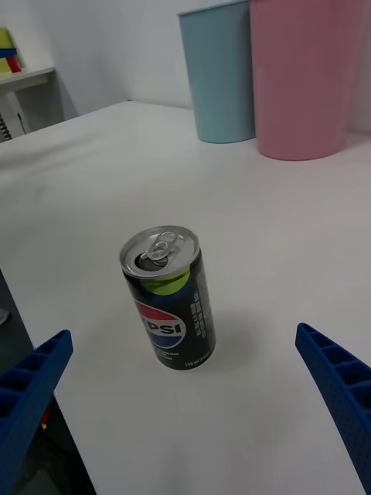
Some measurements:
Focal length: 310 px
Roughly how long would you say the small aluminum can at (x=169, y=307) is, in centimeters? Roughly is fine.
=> 11 cm
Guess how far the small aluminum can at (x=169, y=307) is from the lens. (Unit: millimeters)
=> 186 mm
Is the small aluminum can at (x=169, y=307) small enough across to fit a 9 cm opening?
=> yep
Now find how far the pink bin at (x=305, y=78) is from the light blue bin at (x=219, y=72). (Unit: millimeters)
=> 168 mm
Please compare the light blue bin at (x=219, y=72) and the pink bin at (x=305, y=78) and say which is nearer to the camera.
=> the pink bin
